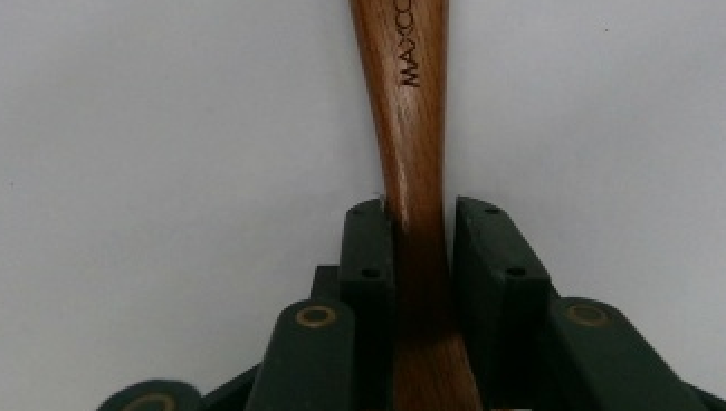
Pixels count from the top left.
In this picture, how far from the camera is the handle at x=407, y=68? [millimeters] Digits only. 88
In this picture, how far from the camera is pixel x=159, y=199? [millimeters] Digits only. 110
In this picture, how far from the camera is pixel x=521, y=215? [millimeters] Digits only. 112
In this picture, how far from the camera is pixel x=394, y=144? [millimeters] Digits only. 89
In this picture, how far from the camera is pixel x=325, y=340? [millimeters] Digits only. 65
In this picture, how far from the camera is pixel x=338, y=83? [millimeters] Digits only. 111
